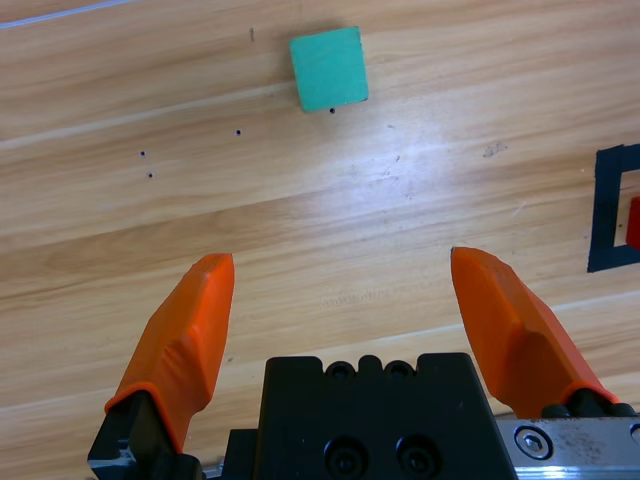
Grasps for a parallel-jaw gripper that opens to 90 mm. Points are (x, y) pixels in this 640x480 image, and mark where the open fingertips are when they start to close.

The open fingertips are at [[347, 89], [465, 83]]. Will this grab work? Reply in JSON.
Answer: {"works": false, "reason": "finger_hits_object"}

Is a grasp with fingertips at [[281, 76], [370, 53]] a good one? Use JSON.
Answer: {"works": true}

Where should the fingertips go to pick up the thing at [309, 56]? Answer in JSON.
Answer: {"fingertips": [[278, 82], [374, 62]]}

